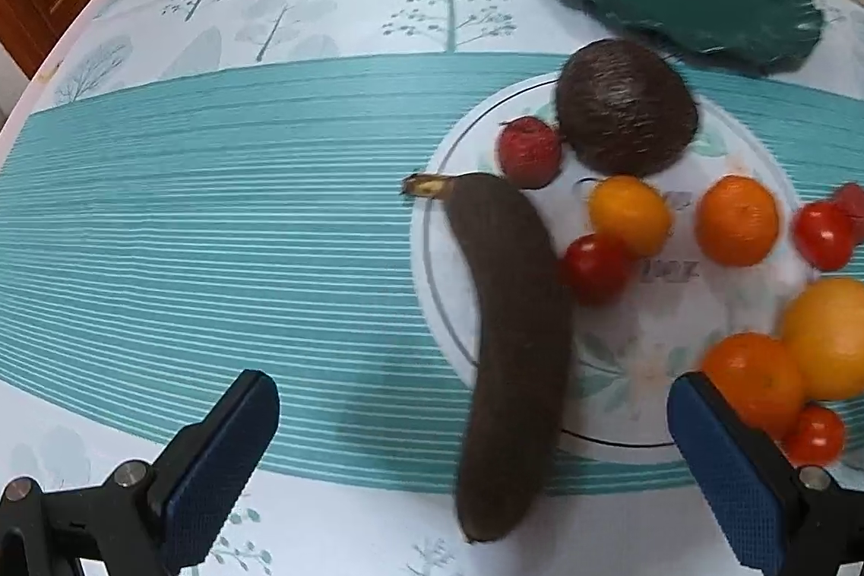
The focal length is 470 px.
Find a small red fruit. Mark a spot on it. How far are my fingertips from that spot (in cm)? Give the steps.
Where the fingertips would meet: pixel (465, 365), depth ≈ 13.1 cm
Small red fruit: pixel (529, 150), depth ≈ 19.6 cm
Forward = object depth - fingertip depth = 19.6 - 13.1 = 6.5 cm
Right of the fingertips ≈ 2.7 cm
Down from the fingertips ≈ -7.4 cm
Straight-line distance = √(forward² + right² + down²) = √(6.5² + 2.7² + (-7.4)²) = 10.2 cm
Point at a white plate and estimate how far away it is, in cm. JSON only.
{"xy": [629, 435], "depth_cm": 16.3}
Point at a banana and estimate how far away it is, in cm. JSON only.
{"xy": [514, 337], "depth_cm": 15.3}
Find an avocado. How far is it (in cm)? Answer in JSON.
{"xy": [626, 106], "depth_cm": 17.6}
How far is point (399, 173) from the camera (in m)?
0.222
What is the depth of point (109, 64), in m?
0.295
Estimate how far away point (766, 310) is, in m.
0.182
